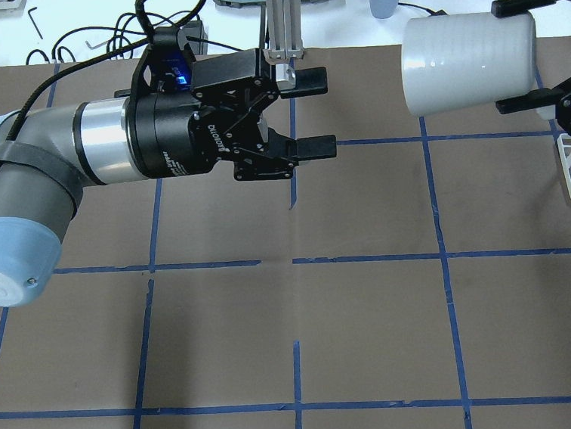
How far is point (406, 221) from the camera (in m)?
0.904
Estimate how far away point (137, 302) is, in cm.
86.9
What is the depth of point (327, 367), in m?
0.807
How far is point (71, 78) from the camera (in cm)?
109.0
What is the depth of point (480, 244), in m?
0.876
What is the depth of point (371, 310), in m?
0.840
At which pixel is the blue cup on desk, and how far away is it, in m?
(382, 8), 1.189 m
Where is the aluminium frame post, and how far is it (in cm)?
(285, 18), 97.8 cm
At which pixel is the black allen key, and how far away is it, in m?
(29, 12), 1.290 m
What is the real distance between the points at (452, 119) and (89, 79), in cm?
73.0
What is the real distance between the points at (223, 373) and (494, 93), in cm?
57.3
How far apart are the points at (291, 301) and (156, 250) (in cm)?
25.1
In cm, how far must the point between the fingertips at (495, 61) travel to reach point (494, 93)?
2.4
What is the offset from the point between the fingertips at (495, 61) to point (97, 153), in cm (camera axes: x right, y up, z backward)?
-31.5, -4.9, -7.8
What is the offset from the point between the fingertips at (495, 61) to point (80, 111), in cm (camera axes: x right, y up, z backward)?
-33.0, -1.2, -8.0
